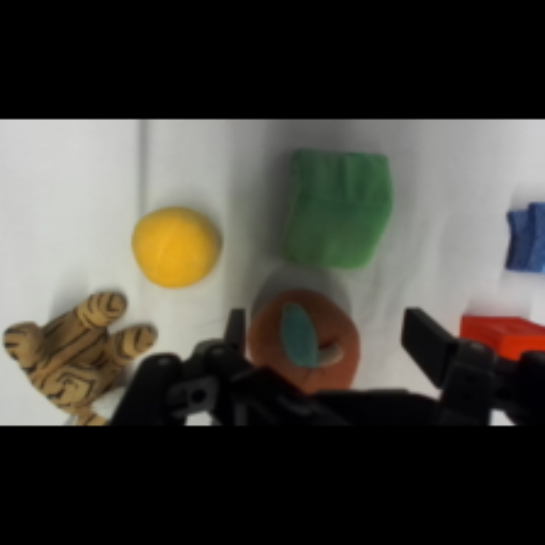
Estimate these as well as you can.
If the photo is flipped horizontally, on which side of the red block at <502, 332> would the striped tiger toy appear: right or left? Right.
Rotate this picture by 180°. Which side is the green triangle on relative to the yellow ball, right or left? Left.
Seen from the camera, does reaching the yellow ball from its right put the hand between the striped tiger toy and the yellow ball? No.
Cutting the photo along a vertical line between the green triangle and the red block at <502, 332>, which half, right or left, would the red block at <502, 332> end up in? Right.
